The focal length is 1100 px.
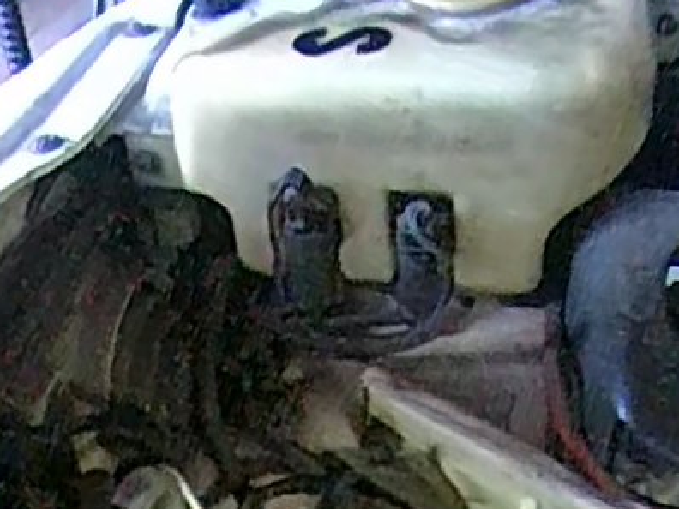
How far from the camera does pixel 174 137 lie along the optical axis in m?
0.60

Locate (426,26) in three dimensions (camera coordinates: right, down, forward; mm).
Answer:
(43, -112, 546)

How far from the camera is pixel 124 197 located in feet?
2.06

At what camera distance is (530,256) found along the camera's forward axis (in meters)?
0.57

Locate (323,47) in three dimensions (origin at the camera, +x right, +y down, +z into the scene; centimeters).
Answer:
(-0.8, -10.2, 54.5)

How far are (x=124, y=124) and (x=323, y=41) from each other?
0.13m

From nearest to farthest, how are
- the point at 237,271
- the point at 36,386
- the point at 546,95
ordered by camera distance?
the point at 546,95, the point at 36,386, the point at 237,271

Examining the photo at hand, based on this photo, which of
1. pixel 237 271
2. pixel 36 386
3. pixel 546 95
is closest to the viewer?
pixel 546 95

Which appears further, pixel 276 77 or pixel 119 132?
pixel 119 132

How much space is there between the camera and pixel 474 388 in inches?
22.88

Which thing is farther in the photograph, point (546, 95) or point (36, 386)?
point (36, 386)

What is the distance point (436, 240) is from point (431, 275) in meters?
0.02

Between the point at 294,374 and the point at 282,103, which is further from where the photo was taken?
the point at 294,374

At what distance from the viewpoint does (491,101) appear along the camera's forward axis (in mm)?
522

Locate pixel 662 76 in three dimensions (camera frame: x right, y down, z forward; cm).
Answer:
(15.6, -8.6, 53.2)

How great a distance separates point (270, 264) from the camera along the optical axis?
61.1 cm

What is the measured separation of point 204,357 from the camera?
0.64 meters

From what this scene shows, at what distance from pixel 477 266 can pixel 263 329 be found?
0.13 metres

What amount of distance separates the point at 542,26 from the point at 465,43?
0.04m

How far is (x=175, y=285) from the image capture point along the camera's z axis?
2.083ft

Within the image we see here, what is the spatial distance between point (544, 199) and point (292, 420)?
0.19m

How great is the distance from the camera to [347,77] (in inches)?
21.13

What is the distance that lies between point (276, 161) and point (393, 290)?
93mm
